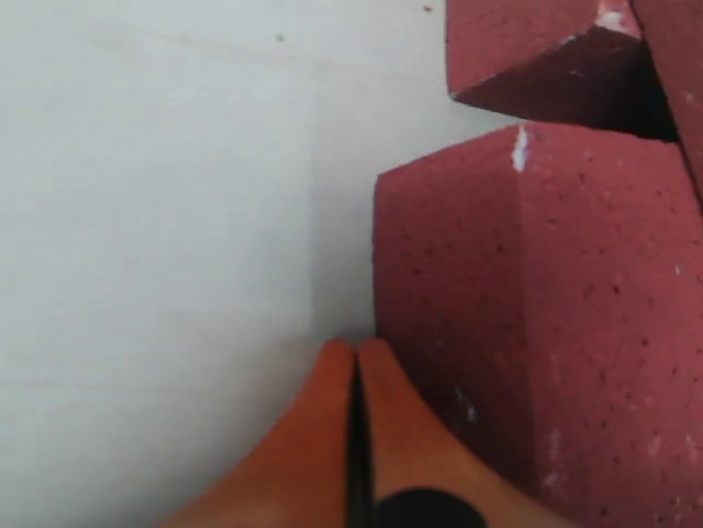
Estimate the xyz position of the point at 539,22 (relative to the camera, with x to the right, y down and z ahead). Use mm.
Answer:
(44, -50, 126)

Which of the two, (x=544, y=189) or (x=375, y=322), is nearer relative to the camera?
(x=544, y=189)

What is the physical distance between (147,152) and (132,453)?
0.195ft

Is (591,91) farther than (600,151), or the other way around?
(591,91)

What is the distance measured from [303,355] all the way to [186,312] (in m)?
0.029

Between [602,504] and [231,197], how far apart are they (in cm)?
9.2

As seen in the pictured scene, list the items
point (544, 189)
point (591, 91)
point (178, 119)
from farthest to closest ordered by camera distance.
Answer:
point (591, 91), point (178, 119), point (544, 189)

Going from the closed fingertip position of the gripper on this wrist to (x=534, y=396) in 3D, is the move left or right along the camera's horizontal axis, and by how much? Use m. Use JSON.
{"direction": "right", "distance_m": 0.029}

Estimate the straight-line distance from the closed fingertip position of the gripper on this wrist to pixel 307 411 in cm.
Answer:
3.5

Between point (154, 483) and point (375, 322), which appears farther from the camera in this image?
point (375, 322)

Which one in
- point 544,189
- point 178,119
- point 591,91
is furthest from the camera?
point 591,91

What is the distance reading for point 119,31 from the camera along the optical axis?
0.111 meters

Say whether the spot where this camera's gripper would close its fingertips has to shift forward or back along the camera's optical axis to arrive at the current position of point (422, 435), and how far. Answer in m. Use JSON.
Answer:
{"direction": "back", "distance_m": 0.041}

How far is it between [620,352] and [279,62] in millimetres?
96

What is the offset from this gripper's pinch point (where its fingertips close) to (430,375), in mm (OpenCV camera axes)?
(15, -4, -8)

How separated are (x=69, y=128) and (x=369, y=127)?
0.227 feet

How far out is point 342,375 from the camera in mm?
97

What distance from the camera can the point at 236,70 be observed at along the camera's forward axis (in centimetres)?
12.3

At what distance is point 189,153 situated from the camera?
0.381 feet

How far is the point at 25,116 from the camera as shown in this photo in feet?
0.332

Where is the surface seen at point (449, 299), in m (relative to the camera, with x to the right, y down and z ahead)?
(0.020, 0.012, 0.108)

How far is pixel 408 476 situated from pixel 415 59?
0.115 m

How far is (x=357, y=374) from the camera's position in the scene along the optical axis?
10.1 cm

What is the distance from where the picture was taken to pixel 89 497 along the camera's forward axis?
0.101 metres

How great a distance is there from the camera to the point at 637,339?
3.99 inches

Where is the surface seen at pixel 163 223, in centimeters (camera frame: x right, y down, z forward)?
(-3.8, -0.3, 11.2)

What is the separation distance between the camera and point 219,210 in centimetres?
11.8
